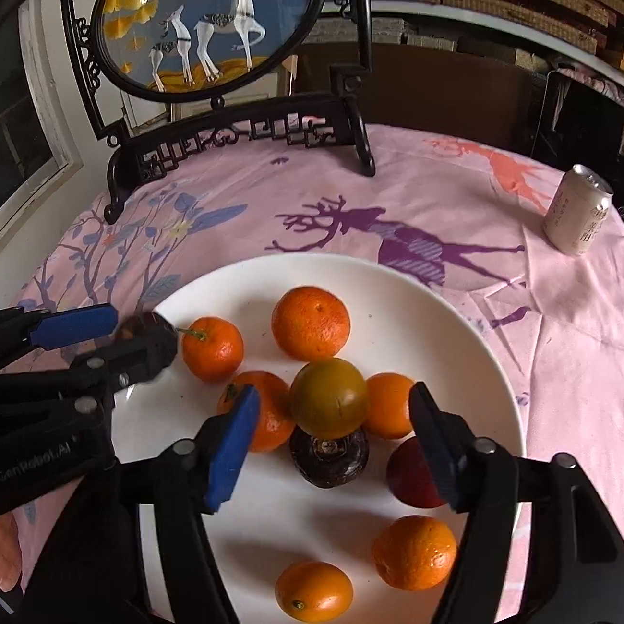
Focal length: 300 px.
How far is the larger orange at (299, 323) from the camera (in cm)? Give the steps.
True size: about 4.5 cm
Edge pixels: (271, 323), (350, 323)
Apparent size = 350 - 271 = 79 px
Depth = focal length * true size / apparent size = 300 * 4.5 / 79 = 17.1 cm
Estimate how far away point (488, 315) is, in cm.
19.9
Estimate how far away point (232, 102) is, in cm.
91.4
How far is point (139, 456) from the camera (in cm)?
14.3
